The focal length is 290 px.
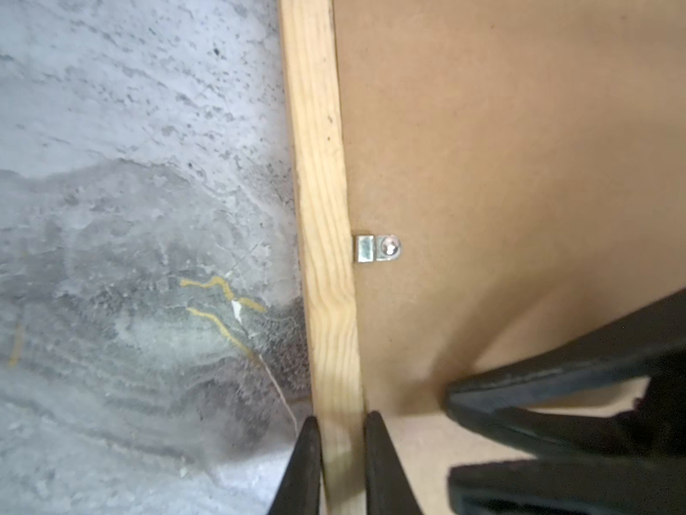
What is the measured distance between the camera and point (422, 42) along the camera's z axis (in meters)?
0.103

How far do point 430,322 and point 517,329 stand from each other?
39 mm

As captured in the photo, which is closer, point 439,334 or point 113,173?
point 113,173

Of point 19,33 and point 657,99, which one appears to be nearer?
point 19,33

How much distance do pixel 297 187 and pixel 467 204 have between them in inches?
2.63

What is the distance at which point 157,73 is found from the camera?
91 millimetres

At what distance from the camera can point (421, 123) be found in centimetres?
10.5

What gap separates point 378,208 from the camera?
0.342 feet

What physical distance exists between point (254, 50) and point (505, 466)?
13.4 centimetres

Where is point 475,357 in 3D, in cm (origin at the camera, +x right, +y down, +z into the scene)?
(5.3, 3.8, 11.6)

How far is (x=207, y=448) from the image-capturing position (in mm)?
97

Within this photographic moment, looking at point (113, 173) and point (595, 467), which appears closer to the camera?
point (595, 467)

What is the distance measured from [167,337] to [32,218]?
5.0cm

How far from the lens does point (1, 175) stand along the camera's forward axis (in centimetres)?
8.3

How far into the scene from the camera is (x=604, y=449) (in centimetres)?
9.3

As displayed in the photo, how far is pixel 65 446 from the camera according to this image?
8.9 cm

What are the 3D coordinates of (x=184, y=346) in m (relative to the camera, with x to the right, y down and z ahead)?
(-0.053, 0.028, 0.095)

